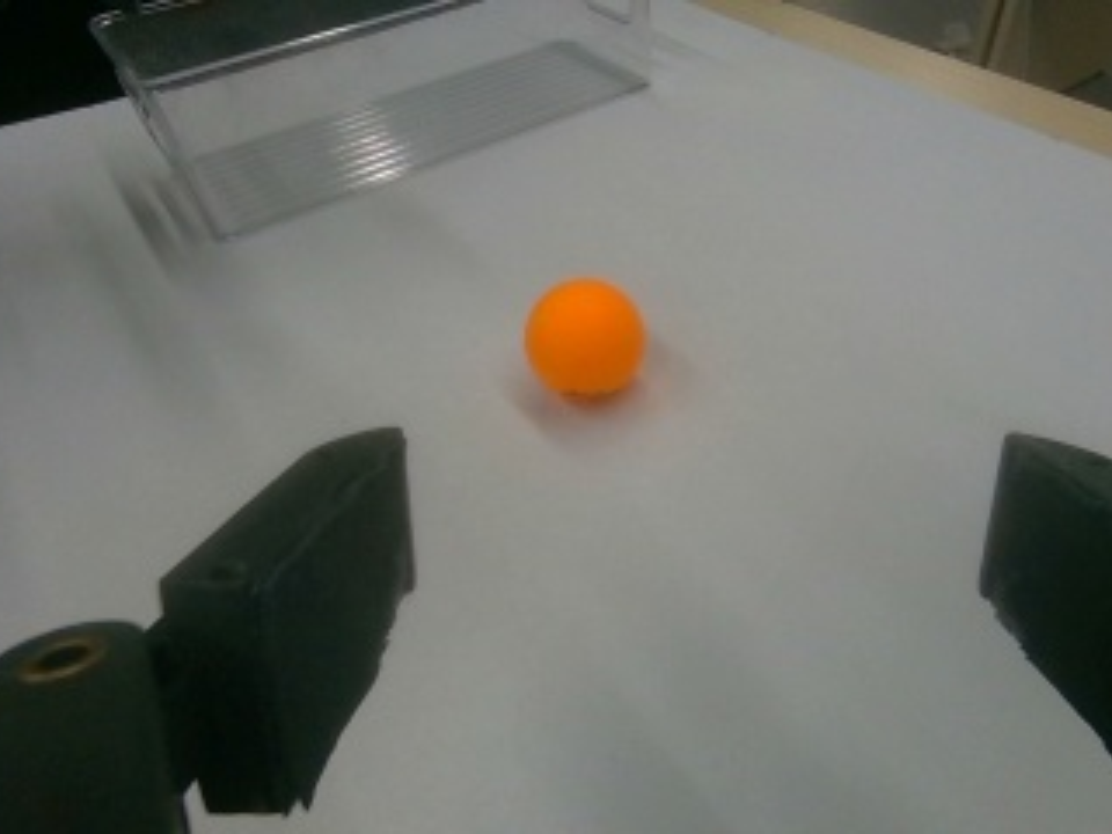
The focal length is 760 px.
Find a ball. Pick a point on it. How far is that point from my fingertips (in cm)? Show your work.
Where the fingertips would meet: at (687, 460), depth ≈ 11.2 cm
Ball: at (585, 338), depth ≈ 23.9 cm
Ahead = object depth − fingertip depth = 23.9 − 11.2 = 12.7 cm
Right of the fingertips ≈ -2.2 cm
Down from the fingertips ≈ -3.1 cm
Straight-line distance = √(ahead² + right² + down²) = √(12.7² + (-2.2)² + (-3.1)²) = 13.3 cm
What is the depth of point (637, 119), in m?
0.411
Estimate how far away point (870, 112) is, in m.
0.408
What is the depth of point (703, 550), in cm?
22.2
